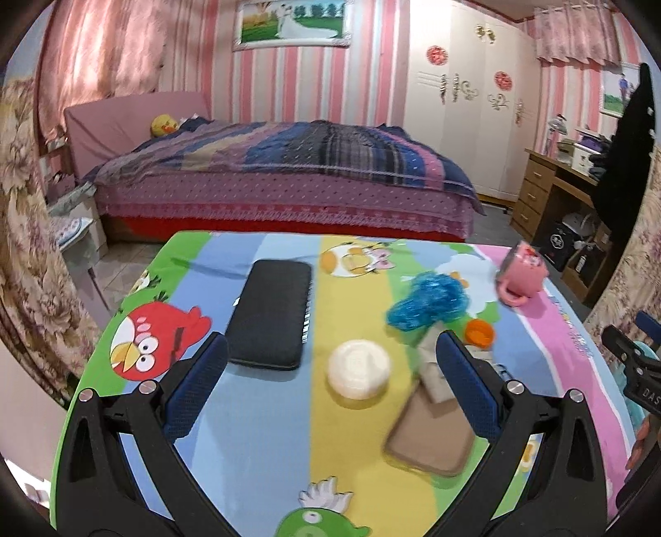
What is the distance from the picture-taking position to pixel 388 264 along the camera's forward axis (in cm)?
36.0

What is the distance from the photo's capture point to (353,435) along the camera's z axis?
17.3 centimetres

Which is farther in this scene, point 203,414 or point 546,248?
point 546,248

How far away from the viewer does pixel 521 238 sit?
1704mm

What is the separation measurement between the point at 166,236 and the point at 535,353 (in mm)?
1485

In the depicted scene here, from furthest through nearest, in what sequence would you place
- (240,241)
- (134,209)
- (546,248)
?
(546,248)
(134,209)
(240,241)

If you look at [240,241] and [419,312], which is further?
[240,241]

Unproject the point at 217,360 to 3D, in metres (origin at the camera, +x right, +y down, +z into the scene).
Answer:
(-0.048, 0.042, 0.095)

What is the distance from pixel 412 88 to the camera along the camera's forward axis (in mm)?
1808

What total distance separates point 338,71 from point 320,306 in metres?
2.885

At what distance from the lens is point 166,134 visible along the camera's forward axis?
63.32 inches

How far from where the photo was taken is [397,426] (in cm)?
17.5

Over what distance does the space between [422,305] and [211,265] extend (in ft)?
0.929

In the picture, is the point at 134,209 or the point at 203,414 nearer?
the point at 203,414

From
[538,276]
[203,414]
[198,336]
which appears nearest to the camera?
[203,414]

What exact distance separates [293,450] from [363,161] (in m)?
0.993

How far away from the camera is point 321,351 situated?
244 millimetres

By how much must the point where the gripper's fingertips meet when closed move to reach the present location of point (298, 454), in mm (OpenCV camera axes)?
(-25, 114, 26)

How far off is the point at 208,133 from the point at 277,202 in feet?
4.227

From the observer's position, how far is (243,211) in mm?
1062

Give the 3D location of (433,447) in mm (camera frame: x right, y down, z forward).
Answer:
(84, 152, 156)

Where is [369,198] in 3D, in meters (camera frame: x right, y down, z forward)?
(0.159, -0.261, 1.013)

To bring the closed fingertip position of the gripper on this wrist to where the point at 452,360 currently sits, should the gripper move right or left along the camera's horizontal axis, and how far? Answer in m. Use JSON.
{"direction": "right", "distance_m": 0.050}

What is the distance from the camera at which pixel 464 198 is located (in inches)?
37.87

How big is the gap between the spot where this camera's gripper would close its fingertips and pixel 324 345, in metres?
0.129

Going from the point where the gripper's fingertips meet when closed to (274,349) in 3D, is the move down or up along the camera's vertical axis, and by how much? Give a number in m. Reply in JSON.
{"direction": "down", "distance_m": 0.046}

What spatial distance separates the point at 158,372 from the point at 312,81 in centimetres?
297.8
